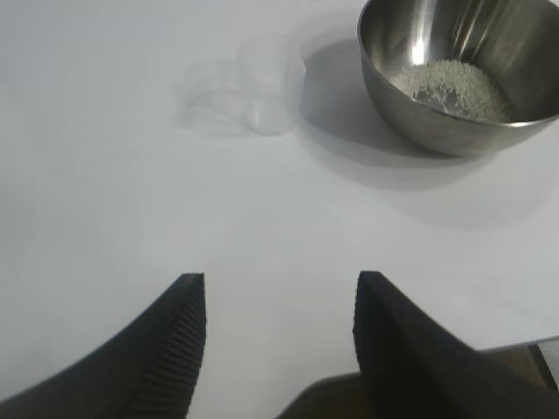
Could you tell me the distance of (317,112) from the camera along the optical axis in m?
0.458

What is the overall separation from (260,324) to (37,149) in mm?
270

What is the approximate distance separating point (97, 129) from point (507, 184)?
0.391 metres

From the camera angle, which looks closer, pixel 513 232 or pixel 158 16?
pixel 513 232

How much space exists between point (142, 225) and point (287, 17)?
0.313m

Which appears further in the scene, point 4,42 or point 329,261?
point 4,42

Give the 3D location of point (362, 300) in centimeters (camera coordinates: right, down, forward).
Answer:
(1.9, 2.6, 11.4)

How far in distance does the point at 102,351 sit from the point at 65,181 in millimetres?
368

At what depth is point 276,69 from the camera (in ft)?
1.616

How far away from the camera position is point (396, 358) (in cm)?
8.9

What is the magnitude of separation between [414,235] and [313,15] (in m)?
0.307

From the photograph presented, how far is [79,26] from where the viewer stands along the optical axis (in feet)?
1.718

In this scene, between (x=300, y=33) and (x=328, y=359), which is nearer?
(x=328, y=359)

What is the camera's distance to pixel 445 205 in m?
0.405

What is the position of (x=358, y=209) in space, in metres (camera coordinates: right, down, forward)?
(0.065, 0.010, 0.398)

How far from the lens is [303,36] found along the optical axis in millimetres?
525

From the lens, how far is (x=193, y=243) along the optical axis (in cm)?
37.9

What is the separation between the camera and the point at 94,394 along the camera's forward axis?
6.7 cm

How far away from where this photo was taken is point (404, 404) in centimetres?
8.4

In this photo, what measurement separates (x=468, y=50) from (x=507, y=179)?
0.160 metres

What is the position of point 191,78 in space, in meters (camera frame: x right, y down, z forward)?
(-0.101, -0.130, 0.489)
